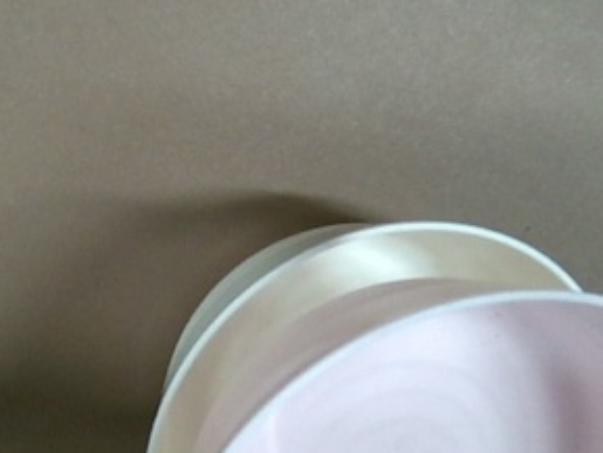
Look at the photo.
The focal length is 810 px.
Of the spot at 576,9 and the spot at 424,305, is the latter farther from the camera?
No.
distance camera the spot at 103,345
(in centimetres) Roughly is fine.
20
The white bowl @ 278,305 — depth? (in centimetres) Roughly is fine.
19
